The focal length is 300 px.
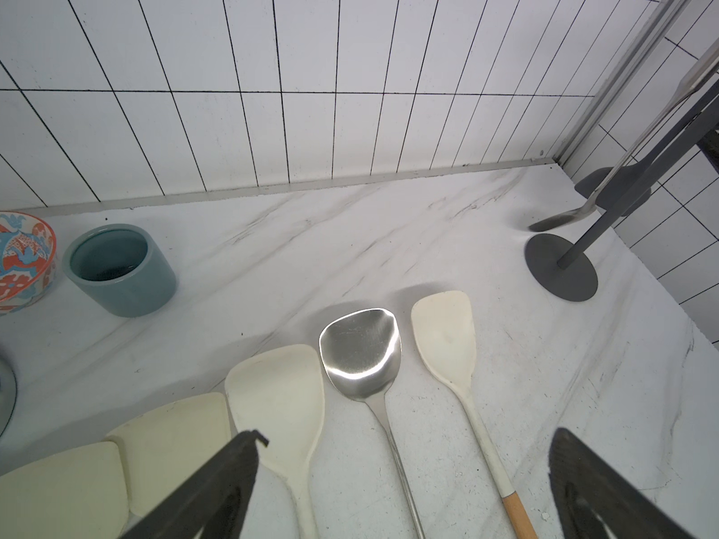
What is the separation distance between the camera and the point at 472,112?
562 mm

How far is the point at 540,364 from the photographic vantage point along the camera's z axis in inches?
16.08

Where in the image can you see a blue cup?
(121, 271)

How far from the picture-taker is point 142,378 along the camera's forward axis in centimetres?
34.5

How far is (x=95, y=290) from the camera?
323 millimetres

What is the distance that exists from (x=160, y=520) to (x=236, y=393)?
26.6 cm

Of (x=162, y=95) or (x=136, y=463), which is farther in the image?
(x=162, y=95)

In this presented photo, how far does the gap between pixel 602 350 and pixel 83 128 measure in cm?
75.8

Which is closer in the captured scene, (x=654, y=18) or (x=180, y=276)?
(x=180, y=276)

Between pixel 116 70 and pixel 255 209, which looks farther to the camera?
pixel 255 209

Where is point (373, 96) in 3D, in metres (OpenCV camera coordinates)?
(0.025, -0.256, 0.479)

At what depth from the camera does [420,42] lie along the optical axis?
43.7cm

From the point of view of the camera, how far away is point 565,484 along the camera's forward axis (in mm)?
78

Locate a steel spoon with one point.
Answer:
(561, 219)

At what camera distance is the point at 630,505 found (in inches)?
2.29

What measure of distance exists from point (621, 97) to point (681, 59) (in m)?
0.105

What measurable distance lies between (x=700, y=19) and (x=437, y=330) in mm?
679

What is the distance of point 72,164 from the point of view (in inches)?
16.89

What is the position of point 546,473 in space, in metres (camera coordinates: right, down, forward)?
(0.222, 0.228, 0.337)
